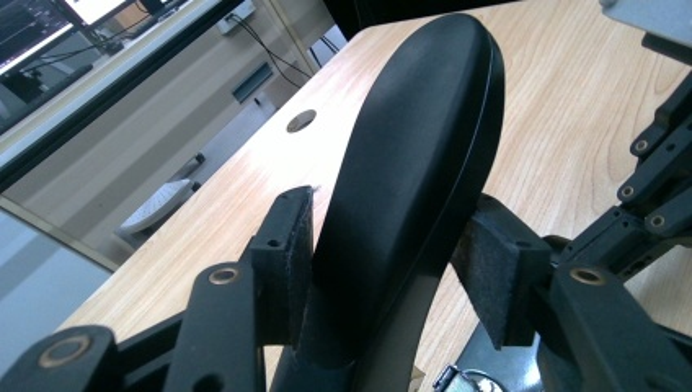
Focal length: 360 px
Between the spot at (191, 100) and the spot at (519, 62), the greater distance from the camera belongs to the spot at (191, 100).
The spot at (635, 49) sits 11.6 inches from the camera.
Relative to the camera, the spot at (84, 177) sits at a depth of 47.6 inches.
